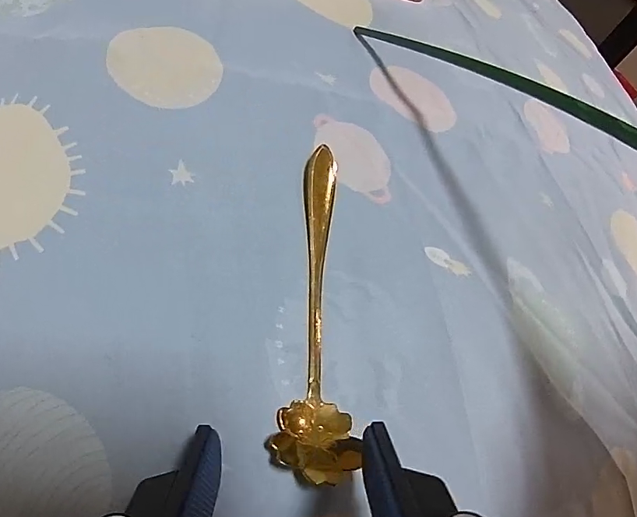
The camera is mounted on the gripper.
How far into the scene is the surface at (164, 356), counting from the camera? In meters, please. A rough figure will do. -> 0.13 m
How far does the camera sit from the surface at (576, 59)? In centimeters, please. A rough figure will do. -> 39 cm
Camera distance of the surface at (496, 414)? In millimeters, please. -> 159 mm
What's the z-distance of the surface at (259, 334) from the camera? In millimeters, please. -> 141 mm
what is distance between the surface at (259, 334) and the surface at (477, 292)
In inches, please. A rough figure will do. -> 4 in
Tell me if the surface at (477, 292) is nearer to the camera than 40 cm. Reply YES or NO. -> YES
